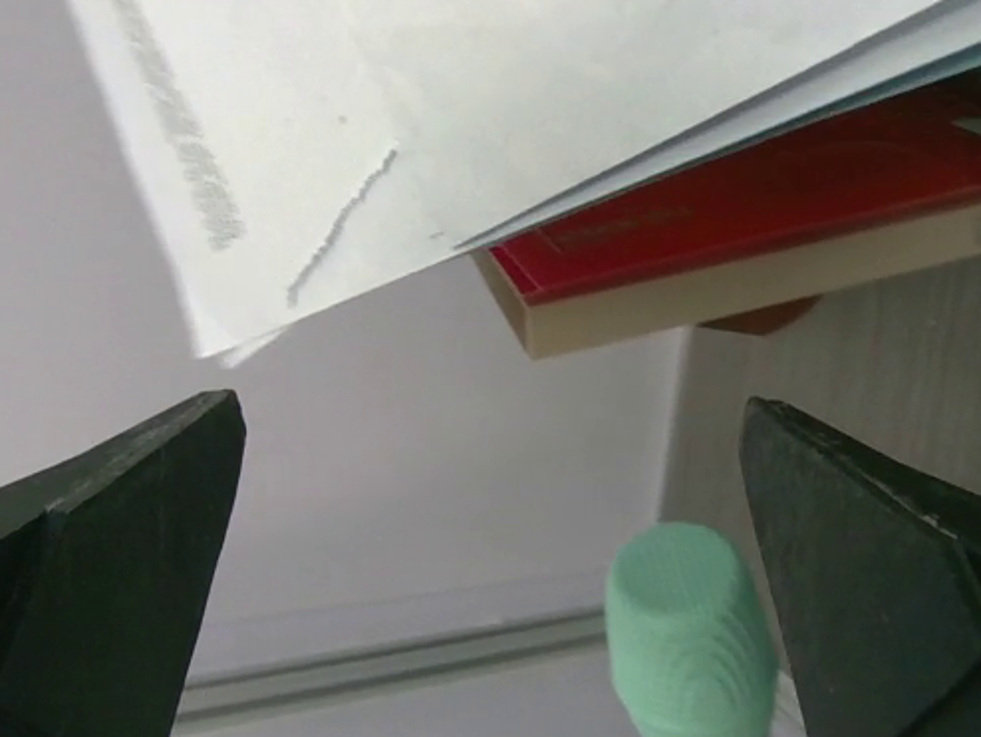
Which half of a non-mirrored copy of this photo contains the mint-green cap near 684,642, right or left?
Right
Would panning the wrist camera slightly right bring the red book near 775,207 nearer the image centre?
Yes
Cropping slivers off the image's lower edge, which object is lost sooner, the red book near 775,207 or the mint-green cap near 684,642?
The mint-green cap
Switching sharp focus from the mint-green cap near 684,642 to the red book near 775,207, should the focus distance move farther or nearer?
Farther
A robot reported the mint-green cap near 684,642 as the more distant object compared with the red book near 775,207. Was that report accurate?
No
